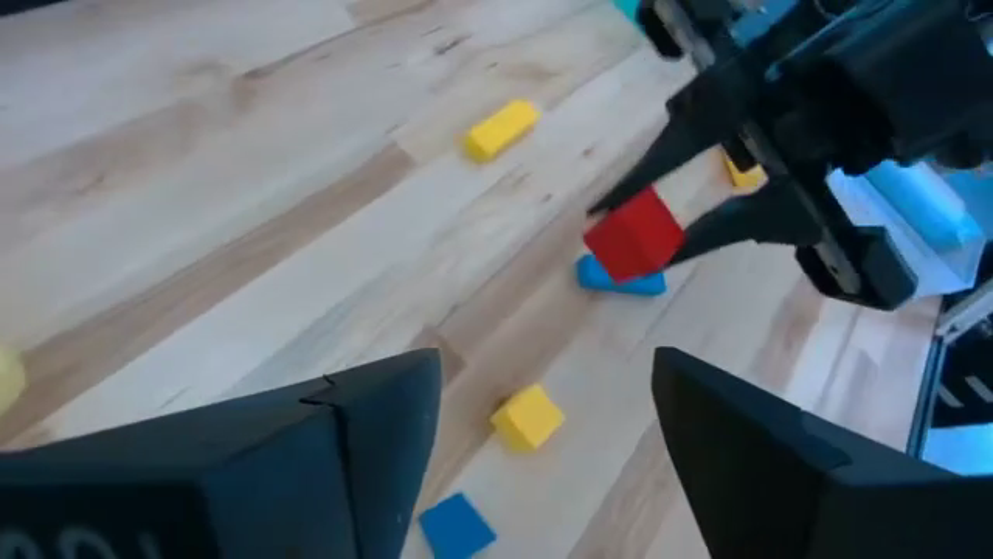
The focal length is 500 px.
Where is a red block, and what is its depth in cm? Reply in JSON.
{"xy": [636, 238], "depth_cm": 21.6}
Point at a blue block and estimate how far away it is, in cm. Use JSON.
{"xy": [460, 534], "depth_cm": 29.1}
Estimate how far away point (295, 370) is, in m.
0.300
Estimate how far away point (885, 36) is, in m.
0.173
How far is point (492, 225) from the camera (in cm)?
39.6
